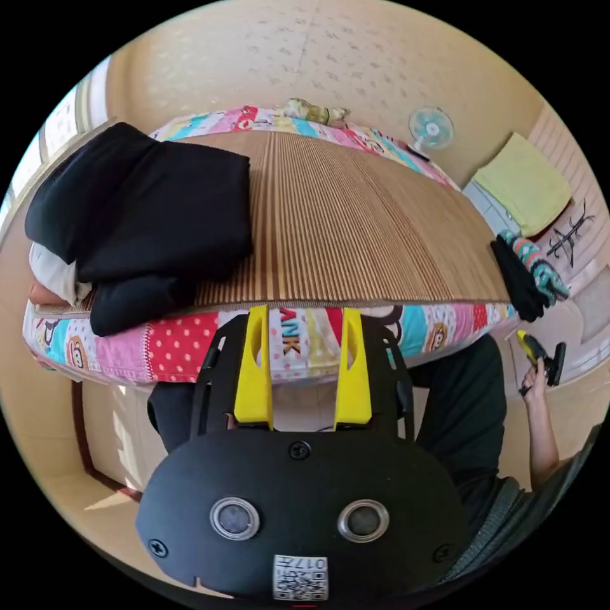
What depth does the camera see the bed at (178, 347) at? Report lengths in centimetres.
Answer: approximately 23.1 cm
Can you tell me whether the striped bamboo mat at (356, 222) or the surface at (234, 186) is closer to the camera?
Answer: the surface at (234, 186)
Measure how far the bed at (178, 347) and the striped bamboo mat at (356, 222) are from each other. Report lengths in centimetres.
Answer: approximately 46.2 cm
